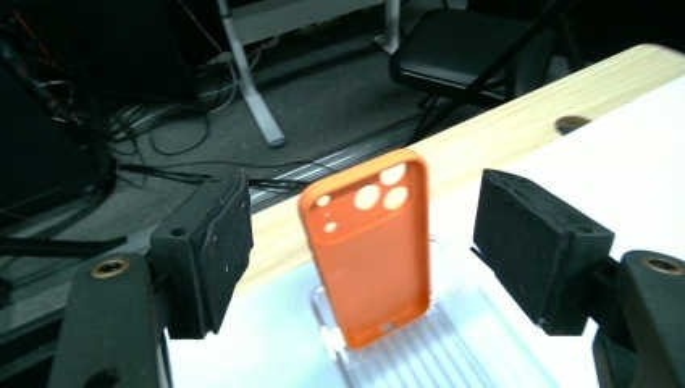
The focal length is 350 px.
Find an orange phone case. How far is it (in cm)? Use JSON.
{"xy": [364, 206], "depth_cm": 20.1}
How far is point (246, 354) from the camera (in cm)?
27.4
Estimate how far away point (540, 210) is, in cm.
8.1
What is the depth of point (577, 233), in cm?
7.1
